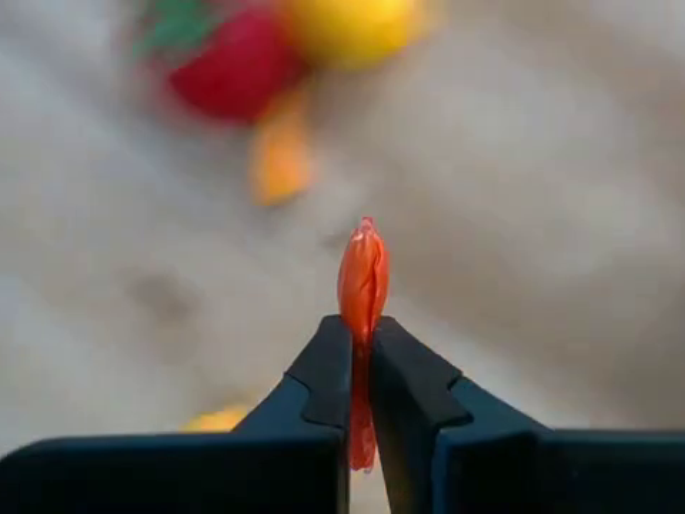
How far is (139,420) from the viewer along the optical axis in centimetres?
24.5

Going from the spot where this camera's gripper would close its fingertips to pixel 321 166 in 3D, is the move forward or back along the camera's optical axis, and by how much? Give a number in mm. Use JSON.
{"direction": "forward", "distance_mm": 117}

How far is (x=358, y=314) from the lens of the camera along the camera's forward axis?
0.099 meters

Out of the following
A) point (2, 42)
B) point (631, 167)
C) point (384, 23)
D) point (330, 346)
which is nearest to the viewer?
point (330, 346)

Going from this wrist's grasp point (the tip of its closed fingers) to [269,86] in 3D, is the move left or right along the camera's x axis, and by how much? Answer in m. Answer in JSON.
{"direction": "left", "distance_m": 0.037}

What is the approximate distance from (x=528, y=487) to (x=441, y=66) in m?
0.210

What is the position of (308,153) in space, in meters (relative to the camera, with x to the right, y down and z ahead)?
(-0.017, -0.051, 0.227)

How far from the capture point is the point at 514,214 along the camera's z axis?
0.216 meters

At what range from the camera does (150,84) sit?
0.769 ft

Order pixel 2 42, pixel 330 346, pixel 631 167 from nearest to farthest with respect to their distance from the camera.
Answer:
pixel 330 346
pixel 631 167
pixel 2 42

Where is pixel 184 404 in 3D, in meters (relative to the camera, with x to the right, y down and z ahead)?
(-0.084, 0.078, 0.241)

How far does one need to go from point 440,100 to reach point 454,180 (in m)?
0.038

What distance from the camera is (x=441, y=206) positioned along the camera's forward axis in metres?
0.220

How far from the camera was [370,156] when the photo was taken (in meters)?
0.223

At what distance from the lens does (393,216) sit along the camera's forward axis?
223mm

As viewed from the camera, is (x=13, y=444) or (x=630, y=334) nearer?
(x=630, y=334)

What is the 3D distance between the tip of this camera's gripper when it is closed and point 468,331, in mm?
125

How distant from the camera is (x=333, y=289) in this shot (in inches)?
9.00

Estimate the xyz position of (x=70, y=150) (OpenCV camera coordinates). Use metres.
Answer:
(-0.147, -0.058, 0.243)

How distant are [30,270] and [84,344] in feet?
0.171

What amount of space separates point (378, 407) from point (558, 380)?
0.161 m

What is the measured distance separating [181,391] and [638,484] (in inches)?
9.37

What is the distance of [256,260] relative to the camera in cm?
23.3

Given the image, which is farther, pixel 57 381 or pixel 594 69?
pixel 57 381

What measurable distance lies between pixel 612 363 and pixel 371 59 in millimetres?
173

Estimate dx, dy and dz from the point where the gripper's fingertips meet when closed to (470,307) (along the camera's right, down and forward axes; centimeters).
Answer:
(5.4, 0.5, 11.1)

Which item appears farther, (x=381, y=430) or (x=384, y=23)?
(x=384, y=23)
